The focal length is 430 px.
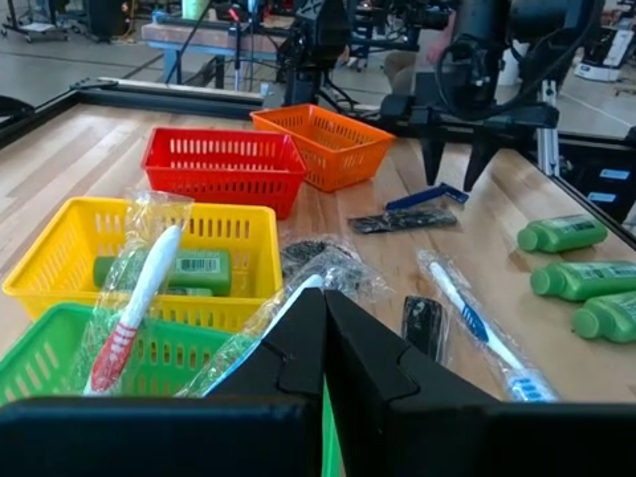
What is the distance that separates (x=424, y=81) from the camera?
46.0 centimetres

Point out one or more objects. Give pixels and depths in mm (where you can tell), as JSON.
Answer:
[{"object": "green bottle", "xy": [187, 270], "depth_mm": 323}, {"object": "clear wrapper", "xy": [252, 337]}, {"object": "clear-wrapped toothbrush", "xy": [138, 304]}]

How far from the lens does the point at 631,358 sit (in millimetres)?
355

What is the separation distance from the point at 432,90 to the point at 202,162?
10.87 inches

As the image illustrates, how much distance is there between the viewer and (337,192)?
55.3cm

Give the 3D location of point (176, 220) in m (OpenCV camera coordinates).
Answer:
(-0.087, -0.011, 0.258)

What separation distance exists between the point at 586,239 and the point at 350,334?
504mm

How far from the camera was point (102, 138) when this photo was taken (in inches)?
24.33

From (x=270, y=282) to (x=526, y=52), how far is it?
0.368 metres

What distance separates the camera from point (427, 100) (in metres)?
0.449

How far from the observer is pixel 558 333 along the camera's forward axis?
37.0 centimetres

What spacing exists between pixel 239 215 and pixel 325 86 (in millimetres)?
495

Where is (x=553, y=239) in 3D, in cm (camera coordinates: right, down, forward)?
(24.7, 0.1, 47.4)

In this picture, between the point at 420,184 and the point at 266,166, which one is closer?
the point at 266,166

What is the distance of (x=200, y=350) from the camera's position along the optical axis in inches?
8.93

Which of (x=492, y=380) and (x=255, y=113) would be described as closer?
(x=492, y=380)

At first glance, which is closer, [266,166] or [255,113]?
[266,166]

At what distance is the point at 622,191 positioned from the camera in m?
0.864
